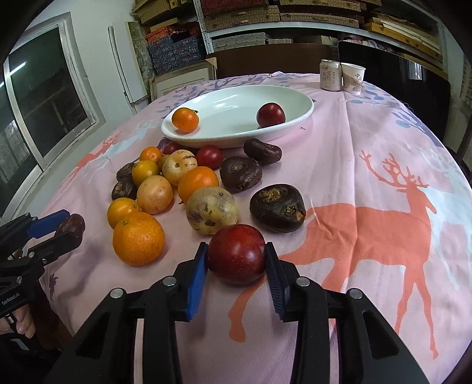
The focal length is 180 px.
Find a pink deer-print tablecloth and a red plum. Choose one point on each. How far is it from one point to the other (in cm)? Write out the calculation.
Pink deer-print tablecloth: at (383, 177), depth ≈ 15.4 cm
Red plum: at (237, 254), depth ≈ 9.9 cm
Gap in the image plane ≈ 17.4 cm
Depth gap = 15.4 - 9.9 = 5.5 cm
Total distance = sqrt(gap in the image plane^2 + depth gap^2) = sqrt(17.4^2 + 5.5^2) = 18.2 cm
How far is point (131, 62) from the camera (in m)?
1.00
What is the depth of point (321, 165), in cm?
18.3
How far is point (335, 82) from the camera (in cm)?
36.0
